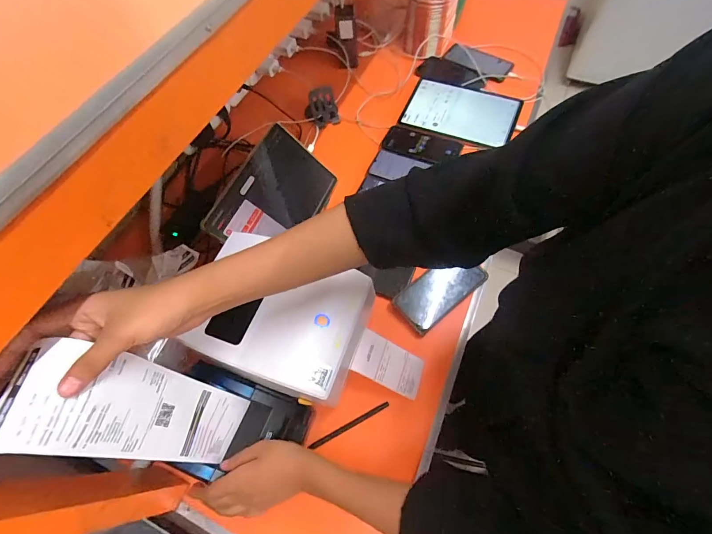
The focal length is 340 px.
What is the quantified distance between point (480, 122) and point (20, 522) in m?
0.919

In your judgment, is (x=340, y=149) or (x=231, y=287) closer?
(x=231, y=287)

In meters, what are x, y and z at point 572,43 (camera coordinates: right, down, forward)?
(1.188, -1.223, 1.861)

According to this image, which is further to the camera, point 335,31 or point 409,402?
point 335,31

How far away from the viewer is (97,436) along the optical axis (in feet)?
0.894

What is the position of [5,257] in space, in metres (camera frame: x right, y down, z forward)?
(-0.238, -0.006, 0.238)

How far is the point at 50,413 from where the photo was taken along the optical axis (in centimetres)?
24.1

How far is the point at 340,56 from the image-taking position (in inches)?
38.04

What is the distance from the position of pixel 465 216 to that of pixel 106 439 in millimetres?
359

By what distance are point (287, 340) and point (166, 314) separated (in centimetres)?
16.4

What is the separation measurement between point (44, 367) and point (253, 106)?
2.547 ft

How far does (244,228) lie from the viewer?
23.96 inches

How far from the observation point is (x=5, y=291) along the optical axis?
0.784 ft

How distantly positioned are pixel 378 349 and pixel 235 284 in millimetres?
268

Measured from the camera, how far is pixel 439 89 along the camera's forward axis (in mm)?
845

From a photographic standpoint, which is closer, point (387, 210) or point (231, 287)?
point (231, 287)

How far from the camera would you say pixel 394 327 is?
0.590 meters

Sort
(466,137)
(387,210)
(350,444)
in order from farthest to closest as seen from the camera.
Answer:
(466,137) > (350,444) > (387,210)

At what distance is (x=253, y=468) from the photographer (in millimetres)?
405

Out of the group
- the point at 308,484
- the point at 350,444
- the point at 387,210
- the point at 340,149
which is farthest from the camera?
the point at 340,149

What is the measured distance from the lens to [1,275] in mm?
237

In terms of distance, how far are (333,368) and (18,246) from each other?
30.1cm

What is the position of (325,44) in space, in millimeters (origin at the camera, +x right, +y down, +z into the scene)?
(-87, -638, 986)
